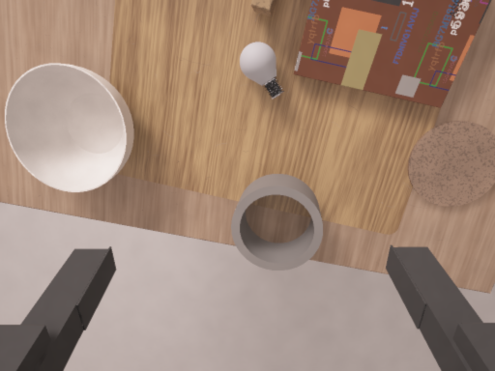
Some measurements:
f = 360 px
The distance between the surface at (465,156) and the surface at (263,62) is 226 mm.
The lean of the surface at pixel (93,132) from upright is 90°.
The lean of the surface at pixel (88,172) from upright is 34°.
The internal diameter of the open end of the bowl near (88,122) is 124 mm.
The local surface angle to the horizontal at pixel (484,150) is 0°.
